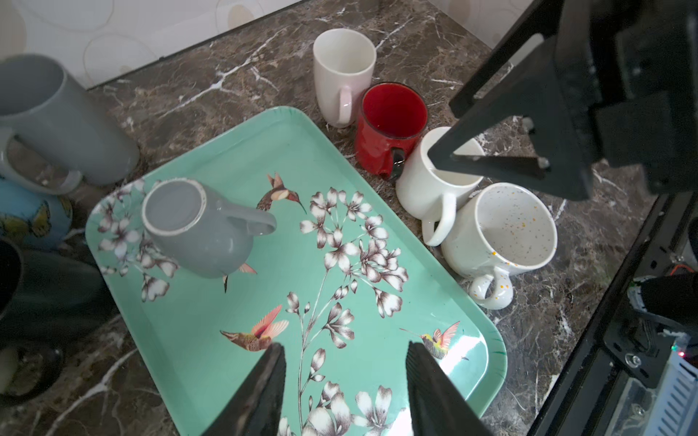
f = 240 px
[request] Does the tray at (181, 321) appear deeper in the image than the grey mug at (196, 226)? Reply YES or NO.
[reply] YES.
